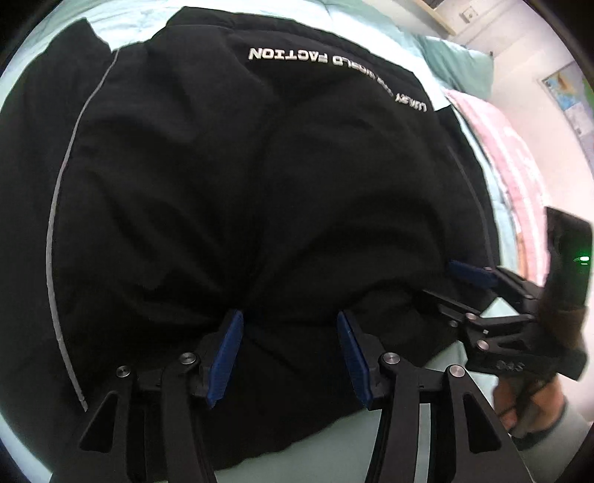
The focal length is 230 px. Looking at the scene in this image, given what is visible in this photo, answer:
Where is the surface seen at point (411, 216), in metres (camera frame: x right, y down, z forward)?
(0.090, -0.029, 0.154)

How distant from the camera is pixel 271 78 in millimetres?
122

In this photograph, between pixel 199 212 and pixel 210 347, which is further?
pixel 199 212

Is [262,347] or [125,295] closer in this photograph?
[125,295]

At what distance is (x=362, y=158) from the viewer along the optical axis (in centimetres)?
13.3

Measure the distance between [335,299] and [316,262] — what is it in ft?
0.081

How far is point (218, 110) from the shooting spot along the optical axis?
108mm

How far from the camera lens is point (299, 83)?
0.412ft

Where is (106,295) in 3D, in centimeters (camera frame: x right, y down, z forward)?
(-9.0, 1.9, 8.4)

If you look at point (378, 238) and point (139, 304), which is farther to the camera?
point (378, 238)

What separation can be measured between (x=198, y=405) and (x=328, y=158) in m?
0.139

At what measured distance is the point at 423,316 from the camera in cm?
16.3

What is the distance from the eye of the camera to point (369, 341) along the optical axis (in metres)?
0.090

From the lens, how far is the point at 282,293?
12.9cm

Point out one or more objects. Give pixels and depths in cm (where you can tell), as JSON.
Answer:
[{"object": "black garment", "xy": [241, 178], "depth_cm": 12.1}, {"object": "pink blanket", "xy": [509, 156]}]

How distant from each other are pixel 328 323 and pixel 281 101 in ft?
0.476

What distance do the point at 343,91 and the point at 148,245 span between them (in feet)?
0.522

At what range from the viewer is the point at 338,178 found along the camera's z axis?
129 mm
